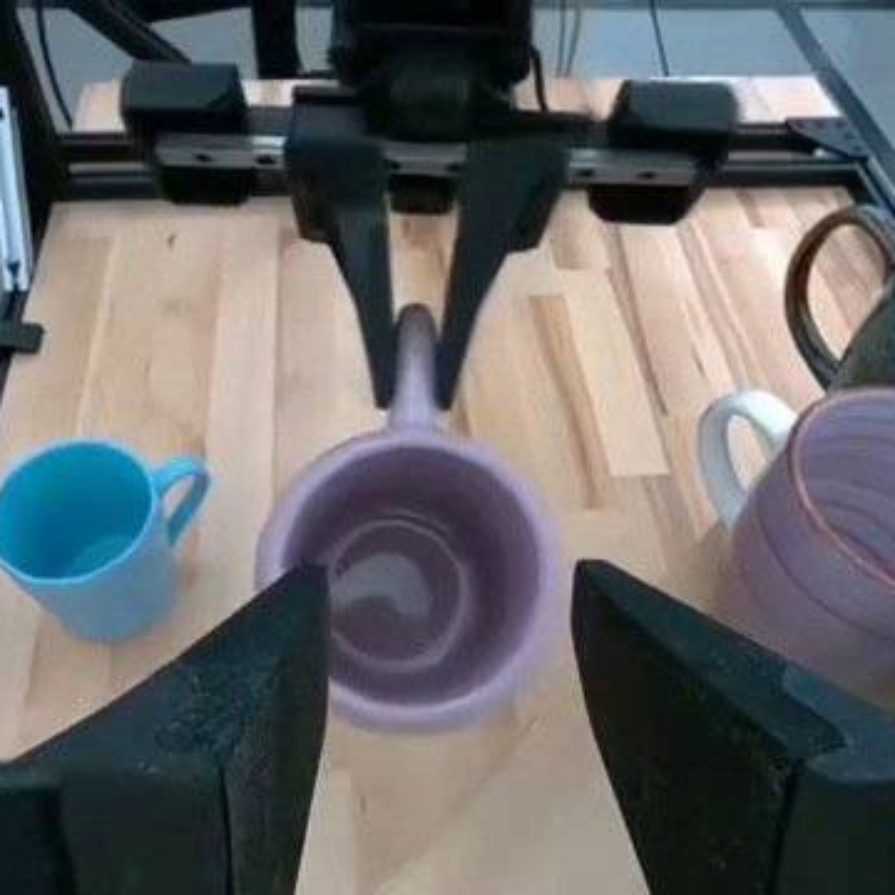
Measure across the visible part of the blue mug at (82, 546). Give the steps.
True size ≈ 9.8 cm
Edges: (59, 620), (115, 445)
Apparent size = √((115 − 59)² + (620 − 445)²) = 184 px
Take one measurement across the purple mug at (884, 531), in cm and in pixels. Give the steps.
True size ≈ 10.0 cm
Edges: (881, 388), (887, 674)
Apparent size = √((887 − 881)² + (674 − 388)²) = 286 px
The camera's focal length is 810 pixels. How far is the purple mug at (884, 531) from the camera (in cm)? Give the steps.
Depth = focal length × true size / apparent size = 810 × 10.0 / 286 = 28.3 cm
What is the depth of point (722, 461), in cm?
33.1
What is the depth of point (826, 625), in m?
0.273
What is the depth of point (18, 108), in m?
0.639
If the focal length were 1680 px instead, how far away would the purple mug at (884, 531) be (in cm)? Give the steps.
Depth = focal length × true size / apparent size = 1680 × 10.0 / 286 = 58.7 cm
